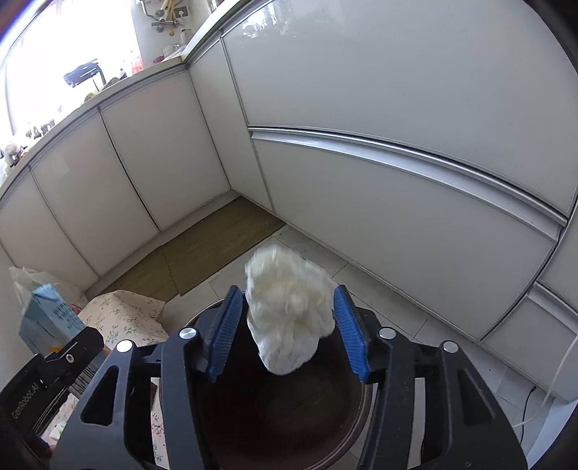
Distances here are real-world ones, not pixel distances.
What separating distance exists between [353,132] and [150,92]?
2.702 feet

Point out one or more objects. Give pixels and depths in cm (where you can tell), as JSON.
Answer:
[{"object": "brown bin", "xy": [282, 426]}, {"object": "crumpled tissue", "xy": [289, 310], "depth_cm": 11.5}]

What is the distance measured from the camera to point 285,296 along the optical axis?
0.116 metres

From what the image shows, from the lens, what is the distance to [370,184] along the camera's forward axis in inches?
14.33

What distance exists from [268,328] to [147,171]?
3.039 ft

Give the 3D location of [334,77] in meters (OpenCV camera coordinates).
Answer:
(0.072, -0.249, 0.281)

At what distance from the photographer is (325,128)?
369mm

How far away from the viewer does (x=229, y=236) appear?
0.901m

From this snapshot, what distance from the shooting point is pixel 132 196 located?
759 mm

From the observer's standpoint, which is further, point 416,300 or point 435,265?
point 416,300

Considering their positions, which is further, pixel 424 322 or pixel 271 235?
pixel 271 235

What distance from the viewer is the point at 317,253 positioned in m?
0.726

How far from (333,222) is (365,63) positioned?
1.196ft

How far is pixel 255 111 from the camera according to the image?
0.507 m

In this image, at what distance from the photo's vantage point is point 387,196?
1.142 feet

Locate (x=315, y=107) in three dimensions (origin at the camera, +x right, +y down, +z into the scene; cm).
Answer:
(4.8, -23.3, 35.5)

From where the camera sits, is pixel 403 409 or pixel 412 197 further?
pixel 412 197

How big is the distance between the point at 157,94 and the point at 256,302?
3.109 ft
